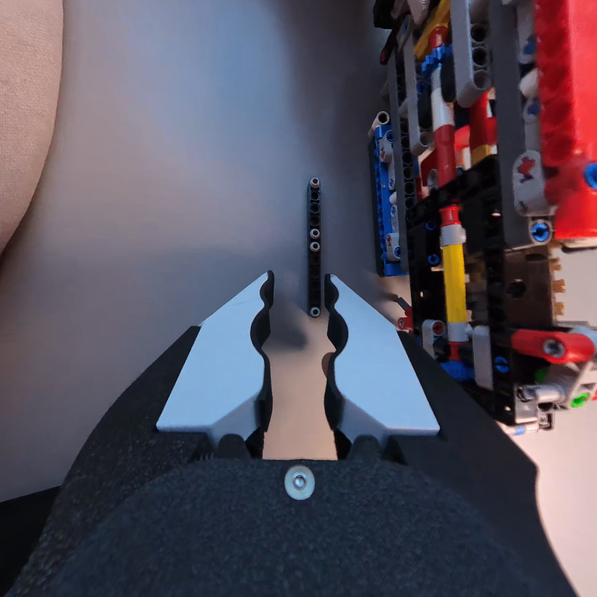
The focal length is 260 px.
- Camera-to-pixel (566, 510) range? Round it.
- 18 cm.
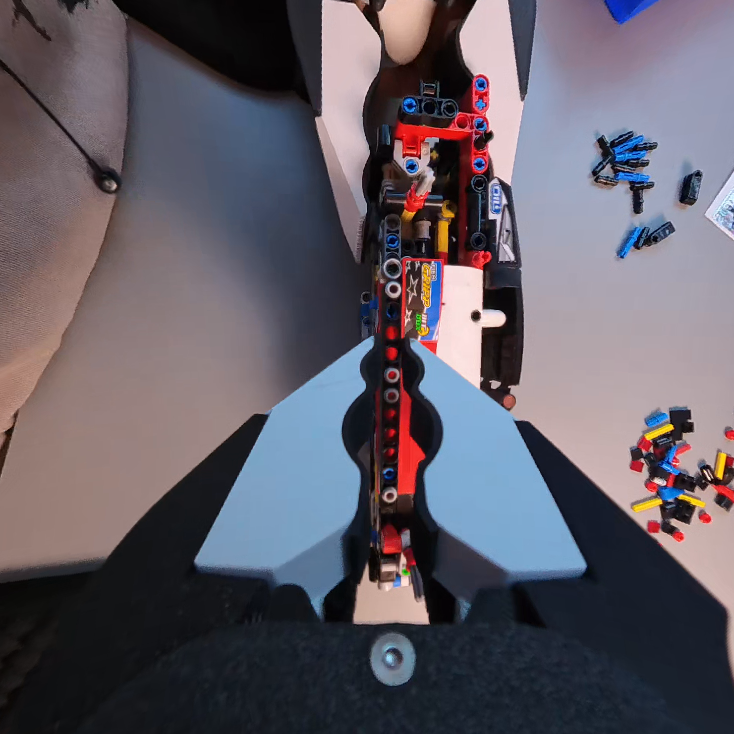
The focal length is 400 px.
- Camera-to-pixel (728, 25) range? Round it.
- 28 cm.
